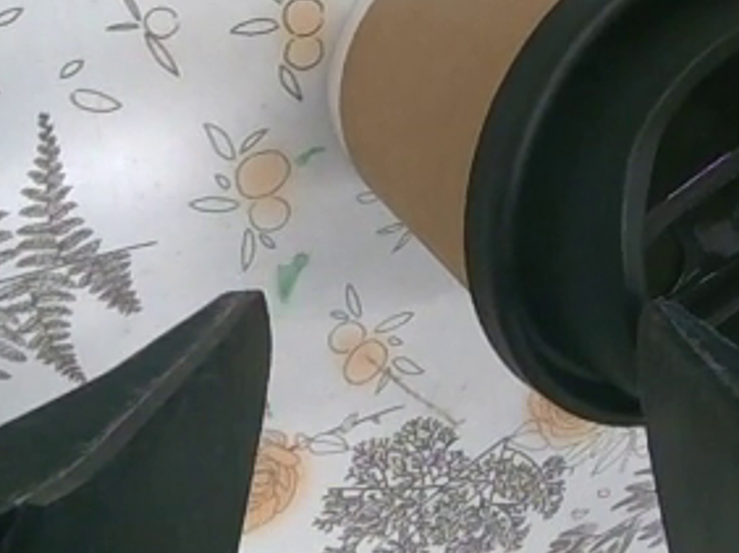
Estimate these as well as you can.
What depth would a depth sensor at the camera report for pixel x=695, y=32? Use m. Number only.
0.146
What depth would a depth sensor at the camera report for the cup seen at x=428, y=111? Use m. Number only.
0.180
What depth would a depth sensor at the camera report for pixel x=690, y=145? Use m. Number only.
0.153
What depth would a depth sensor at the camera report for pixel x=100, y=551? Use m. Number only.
0.087
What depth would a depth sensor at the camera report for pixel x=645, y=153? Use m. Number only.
0.143
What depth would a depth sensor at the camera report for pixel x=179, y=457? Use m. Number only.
0.109
